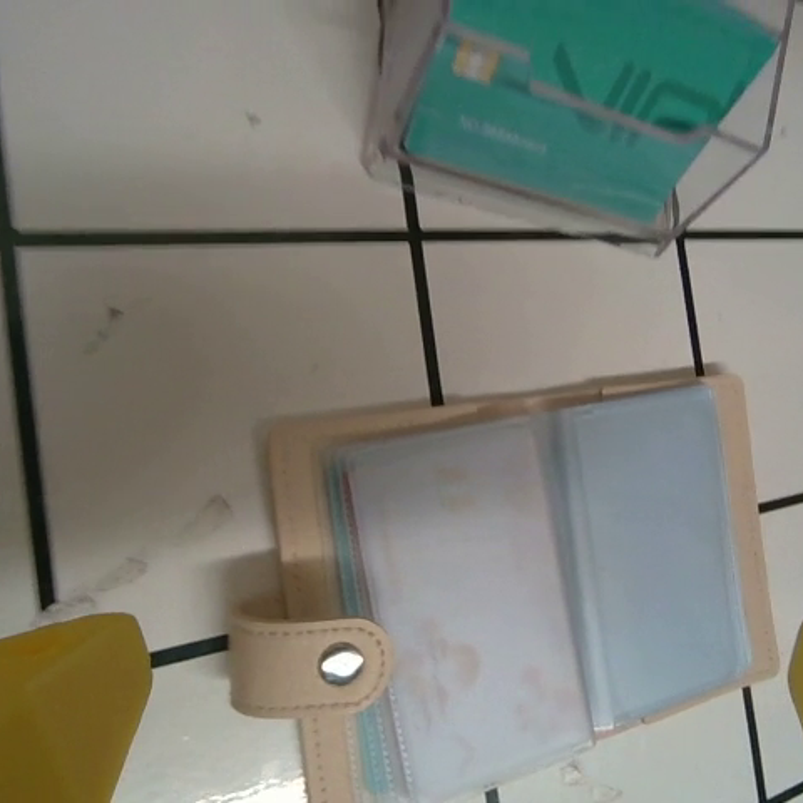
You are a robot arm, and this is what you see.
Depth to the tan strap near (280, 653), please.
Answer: 14.0 centimetres
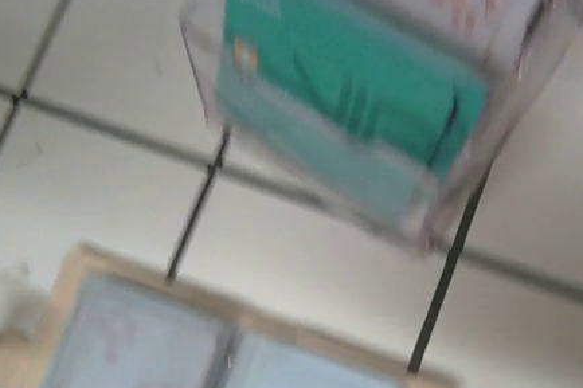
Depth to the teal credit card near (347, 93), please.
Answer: 16.6 centimetres
